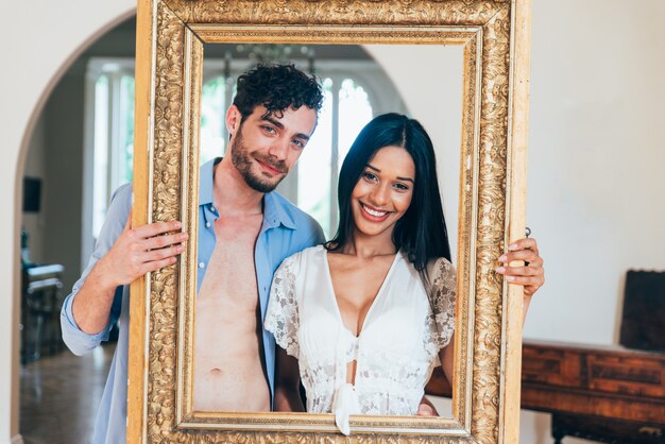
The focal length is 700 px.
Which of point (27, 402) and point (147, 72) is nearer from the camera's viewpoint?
point (147, 72)

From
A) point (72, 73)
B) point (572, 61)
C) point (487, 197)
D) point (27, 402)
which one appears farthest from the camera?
point (72, 73)

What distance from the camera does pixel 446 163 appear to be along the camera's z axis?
1.76m

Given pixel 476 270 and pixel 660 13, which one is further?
pixel 660 13

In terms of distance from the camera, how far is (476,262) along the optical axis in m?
1.71

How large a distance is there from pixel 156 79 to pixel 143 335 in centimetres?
64

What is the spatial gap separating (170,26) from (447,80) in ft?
3.17

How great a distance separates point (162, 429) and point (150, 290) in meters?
0.35

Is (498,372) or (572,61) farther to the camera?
(572,61)

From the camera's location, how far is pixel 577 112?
3.93m

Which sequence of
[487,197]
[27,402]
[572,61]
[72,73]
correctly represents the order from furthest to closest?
1. [72,73]
2. [27,402]
3. [572,61]
4. [487,197]

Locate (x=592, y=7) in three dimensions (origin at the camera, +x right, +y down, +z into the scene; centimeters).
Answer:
(146, -121, 392)

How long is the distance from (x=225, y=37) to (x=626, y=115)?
9.66ft

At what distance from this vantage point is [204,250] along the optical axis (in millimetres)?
1770

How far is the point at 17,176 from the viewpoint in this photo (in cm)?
450

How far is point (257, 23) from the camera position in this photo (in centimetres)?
173

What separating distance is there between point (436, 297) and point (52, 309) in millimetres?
8457

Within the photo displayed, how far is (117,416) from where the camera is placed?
1.94 meters

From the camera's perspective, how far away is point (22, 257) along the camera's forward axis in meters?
8.84

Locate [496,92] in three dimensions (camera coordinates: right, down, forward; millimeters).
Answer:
(400, -314, 1696)

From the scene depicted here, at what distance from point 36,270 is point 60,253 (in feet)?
7.80

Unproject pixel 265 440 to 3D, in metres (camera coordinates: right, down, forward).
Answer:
(-0.17, 0.54, 1.74)

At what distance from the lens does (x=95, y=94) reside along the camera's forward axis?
1106 centimetres
